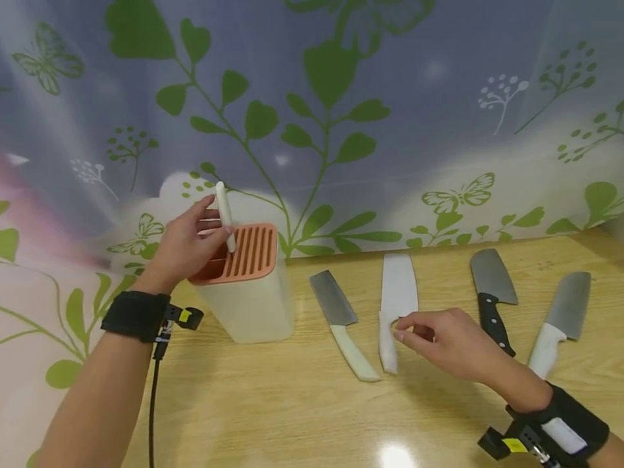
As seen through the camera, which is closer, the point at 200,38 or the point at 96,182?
the point at 200,38

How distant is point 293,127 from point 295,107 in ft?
0.108

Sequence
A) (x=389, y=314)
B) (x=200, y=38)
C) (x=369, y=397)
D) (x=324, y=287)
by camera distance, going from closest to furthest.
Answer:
(x=200, y=38) < (x=369, y=397) < (x=389, y=314) < (x=324, y=287)

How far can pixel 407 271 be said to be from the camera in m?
0.667

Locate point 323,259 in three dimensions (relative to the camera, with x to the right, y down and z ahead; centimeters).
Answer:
(2.6, 6.2, 72.8)

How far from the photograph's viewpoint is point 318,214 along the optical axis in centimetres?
60.1

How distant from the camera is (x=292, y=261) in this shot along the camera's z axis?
2.425 ft

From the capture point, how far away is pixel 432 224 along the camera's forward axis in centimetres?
62.3

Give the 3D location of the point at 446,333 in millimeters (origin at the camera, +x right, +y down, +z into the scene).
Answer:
(153, 126, 376)

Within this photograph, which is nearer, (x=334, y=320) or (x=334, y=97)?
(x=334, y=97)

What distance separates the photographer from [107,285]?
1.956 feet

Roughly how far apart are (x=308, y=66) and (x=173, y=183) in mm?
328

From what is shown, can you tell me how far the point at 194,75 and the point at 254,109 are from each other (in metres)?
0.085

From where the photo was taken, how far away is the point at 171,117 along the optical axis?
19.21 inches

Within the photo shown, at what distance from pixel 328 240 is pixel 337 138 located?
0.243 m

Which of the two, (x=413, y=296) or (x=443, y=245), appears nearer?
(x=413, y=296)

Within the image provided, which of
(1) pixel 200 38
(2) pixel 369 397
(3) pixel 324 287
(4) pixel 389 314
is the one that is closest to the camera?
(1) pixel 200 38

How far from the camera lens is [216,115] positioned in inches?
17.89

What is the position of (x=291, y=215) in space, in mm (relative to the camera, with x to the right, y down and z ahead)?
(-37, -37, 598)

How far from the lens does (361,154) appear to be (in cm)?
50.0

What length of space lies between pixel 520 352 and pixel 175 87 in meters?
0.653

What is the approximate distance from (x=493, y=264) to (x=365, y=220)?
10.88 inches

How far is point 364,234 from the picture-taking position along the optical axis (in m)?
0.639
